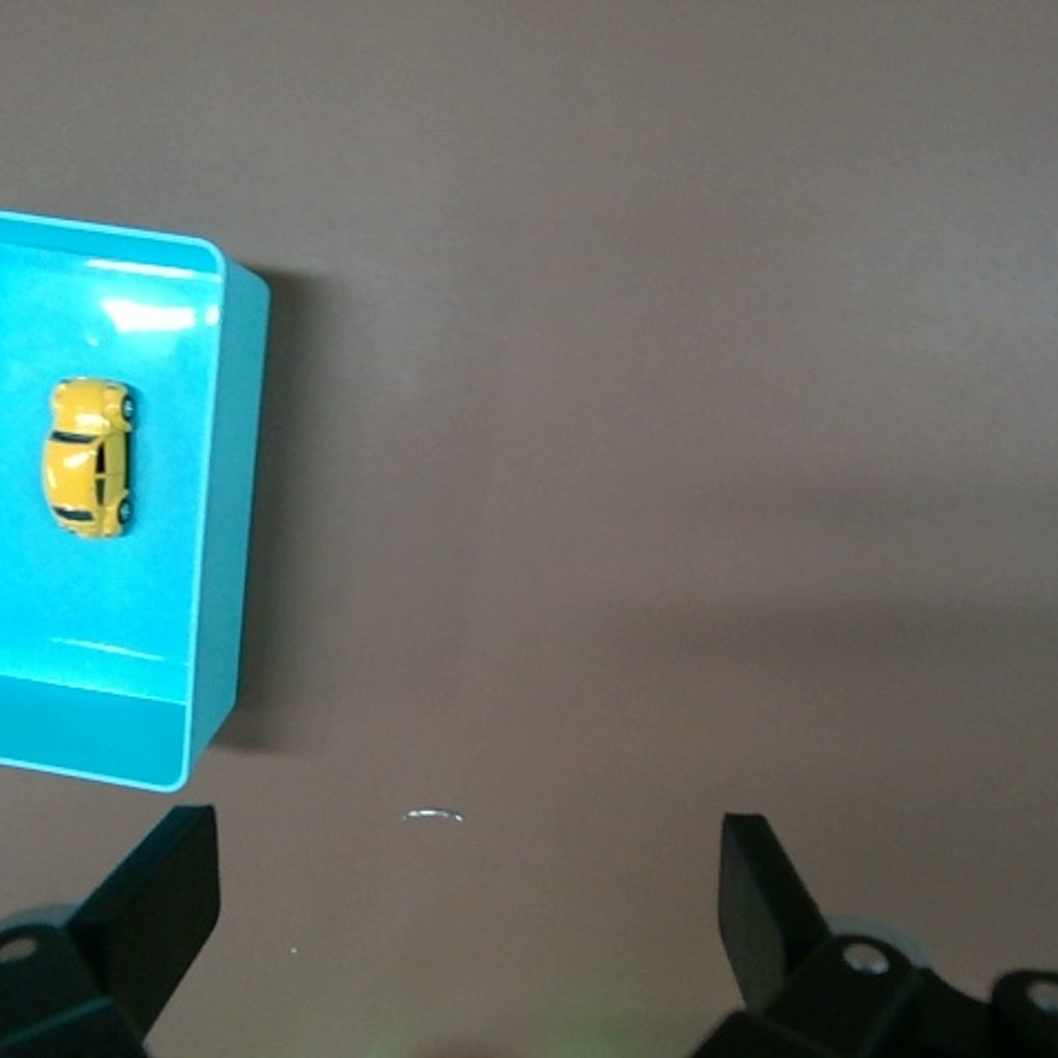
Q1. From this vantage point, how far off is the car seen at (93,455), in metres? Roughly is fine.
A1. Approx. 0.54 m.

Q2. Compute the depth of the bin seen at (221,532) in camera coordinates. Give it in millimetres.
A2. Approx. 510 mm.

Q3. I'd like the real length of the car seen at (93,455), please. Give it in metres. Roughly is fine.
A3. Approx. 0.10 m.

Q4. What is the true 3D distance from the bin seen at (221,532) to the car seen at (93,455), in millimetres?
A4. Approx. 111 mm.

